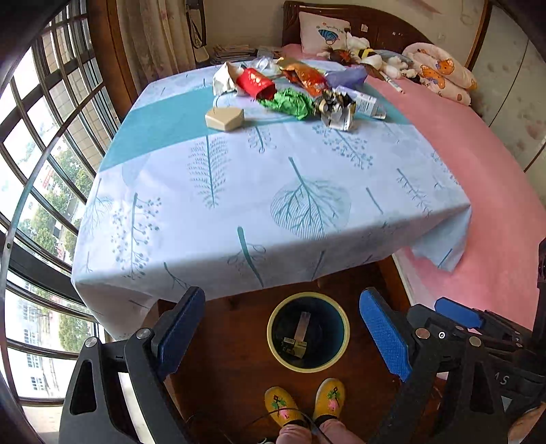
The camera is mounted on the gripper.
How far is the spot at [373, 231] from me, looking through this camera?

24.2cm.

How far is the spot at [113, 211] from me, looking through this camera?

23.0cm.

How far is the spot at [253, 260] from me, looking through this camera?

22.4cm.

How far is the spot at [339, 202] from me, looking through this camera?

24.9cm.

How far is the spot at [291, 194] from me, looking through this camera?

25.0cm.

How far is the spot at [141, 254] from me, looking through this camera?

20.4cm.

